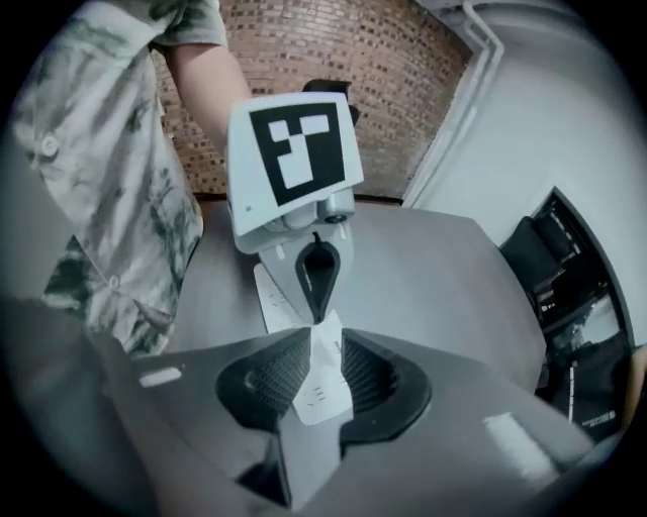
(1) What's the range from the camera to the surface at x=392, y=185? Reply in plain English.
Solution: Close to 1.763m.
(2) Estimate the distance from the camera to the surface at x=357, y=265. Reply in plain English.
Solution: Close to 0.283m.
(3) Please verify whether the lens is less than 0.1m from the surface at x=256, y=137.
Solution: yes
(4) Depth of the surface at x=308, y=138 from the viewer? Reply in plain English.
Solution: 0.076m or so.
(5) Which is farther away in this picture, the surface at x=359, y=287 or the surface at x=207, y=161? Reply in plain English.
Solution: That's the surface at x=207, y=161.
